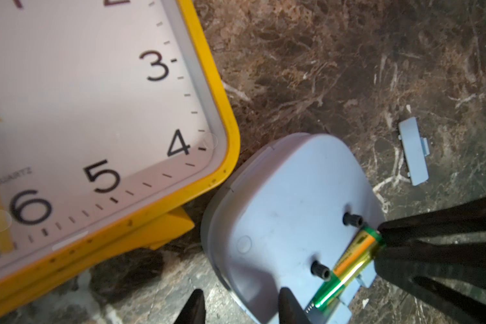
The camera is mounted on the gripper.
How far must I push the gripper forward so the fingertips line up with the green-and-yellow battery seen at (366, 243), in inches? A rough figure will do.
1 in.
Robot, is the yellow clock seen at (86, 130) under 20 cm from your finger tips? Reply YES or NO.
YES.
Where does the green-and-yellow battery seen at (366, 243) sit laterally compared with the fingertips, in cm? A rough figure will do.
7 cm right.
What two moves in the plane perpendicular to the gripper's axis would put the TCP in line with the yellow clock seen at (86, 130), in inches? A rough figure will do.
2 in left, 3 in up.
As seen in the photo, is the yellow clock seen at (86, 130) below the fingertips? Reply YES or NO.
NO.
